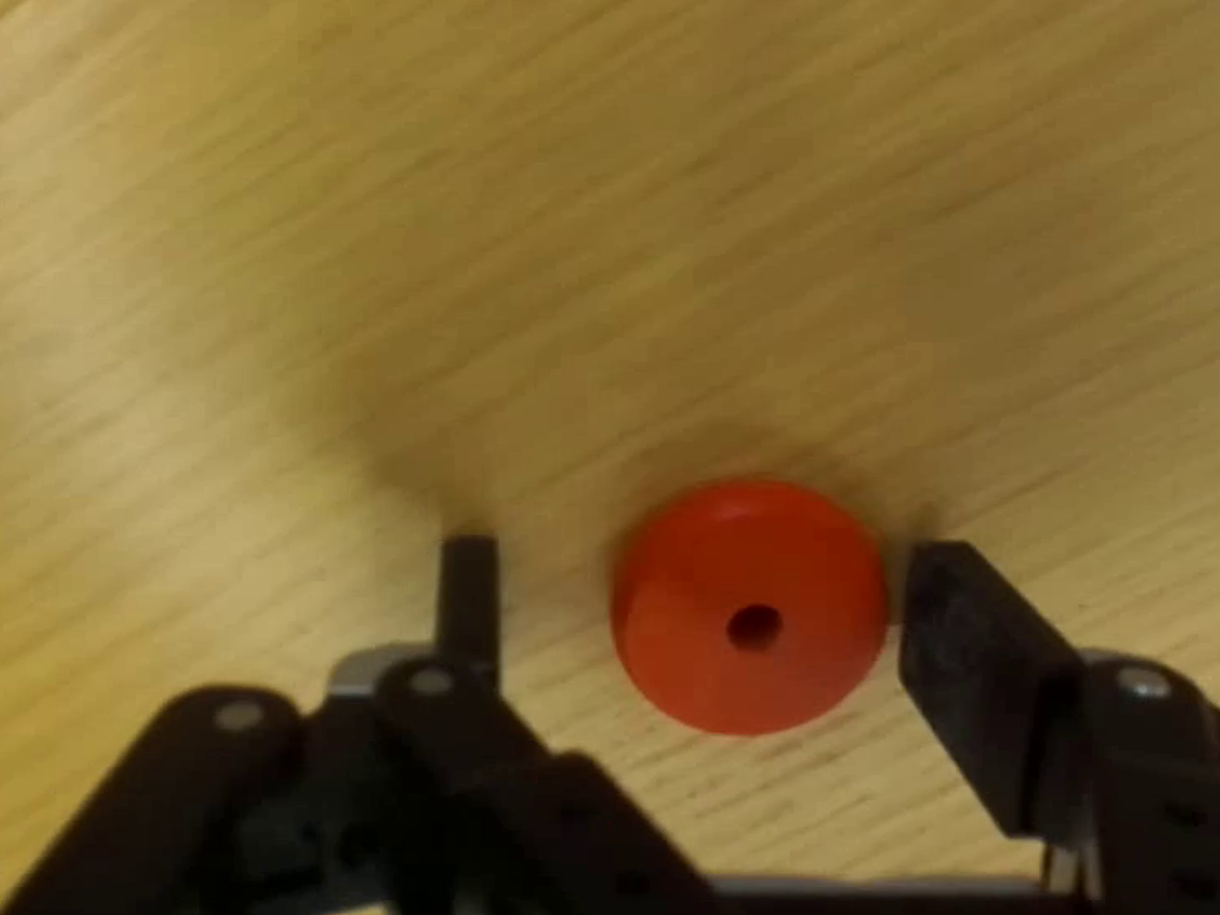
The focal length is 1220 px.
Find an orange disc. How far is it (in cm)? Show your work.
Pixel: (747, 587)
Opposite edges: (610, 606), (890, 606)
Span in pixels = 890 - 610 = 280 px
True span ≈ 3.7 cm
Distance = focal length × true span / span in pixels = 1220 × 3.7 / 280 = 16.1 cm
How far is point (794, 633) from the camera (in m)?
0.160
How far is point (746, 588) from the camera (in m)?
0.157
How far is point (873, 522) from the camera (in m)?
0.167
